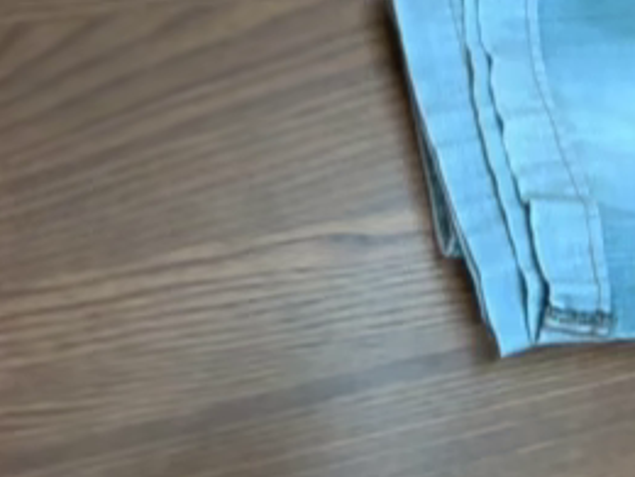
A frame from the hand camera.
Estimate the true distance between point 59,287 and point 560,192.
23.2 centimeters
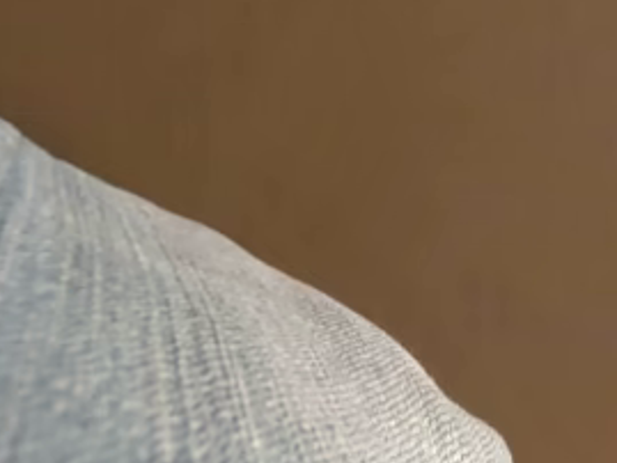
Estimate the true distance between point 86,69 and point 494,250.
15.8 centimeters
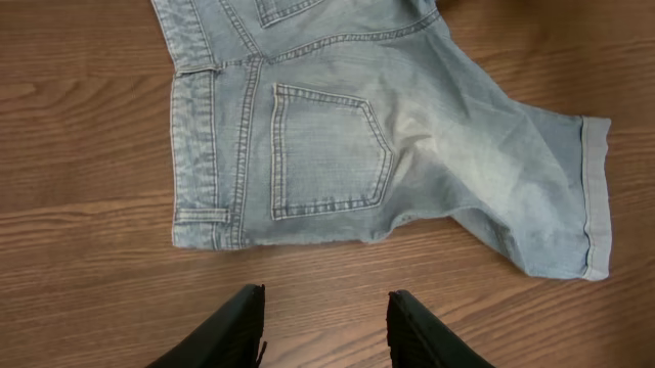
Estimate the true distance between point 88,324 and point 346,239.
25.3 centimeters
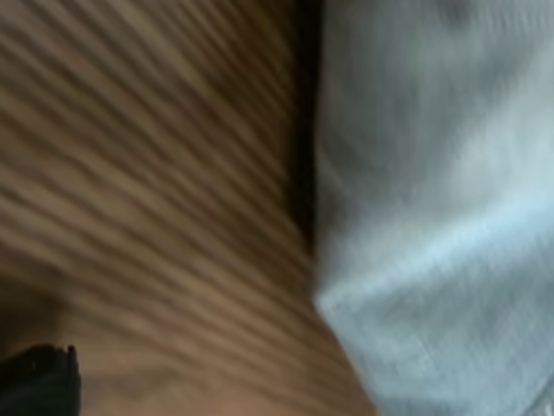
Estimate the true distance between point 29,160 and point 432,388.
8.6 centimeters
